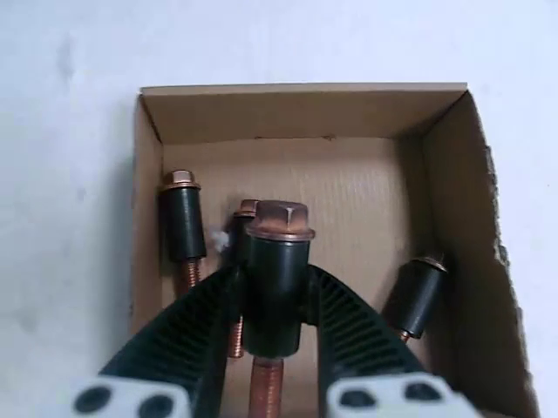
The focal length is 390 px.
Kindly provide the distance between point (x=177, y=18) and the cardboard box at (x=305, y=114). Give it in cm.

10.1

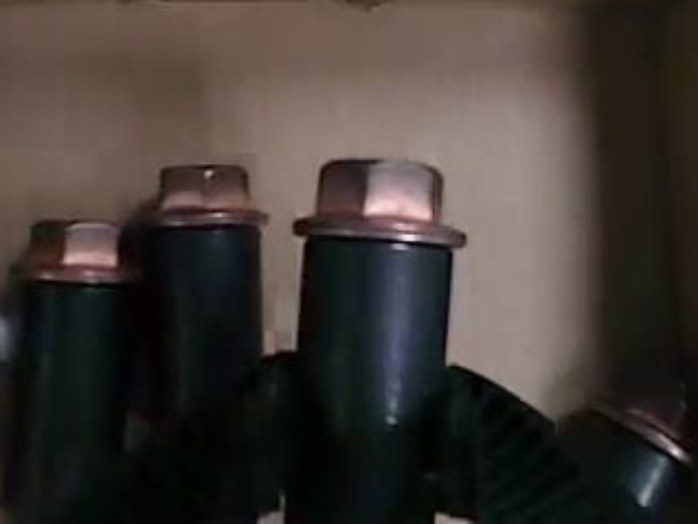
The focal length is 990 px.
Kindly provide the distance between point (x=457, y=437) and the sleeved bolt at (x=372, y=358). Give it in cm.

1.4

